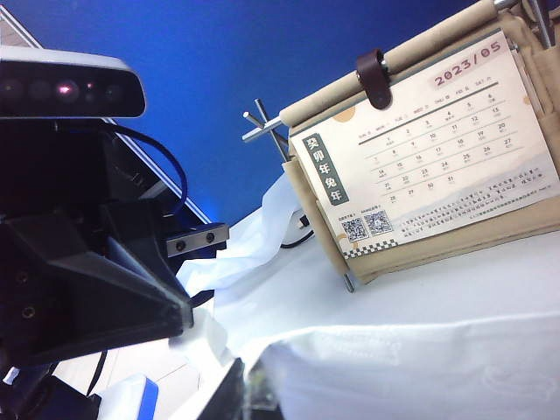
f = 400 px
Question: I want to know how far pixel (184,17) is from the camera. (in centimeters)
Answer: 44 centimeters.

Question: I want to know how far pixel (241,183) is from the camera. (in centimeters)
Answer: 54 centimeters.

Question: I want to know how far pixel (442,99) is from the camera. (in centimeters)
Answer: 26 centimeters.

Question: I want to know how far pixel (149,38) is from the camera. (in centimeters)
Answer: 45 centimeters.

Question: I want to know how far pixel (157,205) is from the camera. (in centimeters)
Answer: 21 centimeters.

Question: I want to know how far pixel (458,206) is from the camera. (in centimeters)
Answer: 28 centimeters.

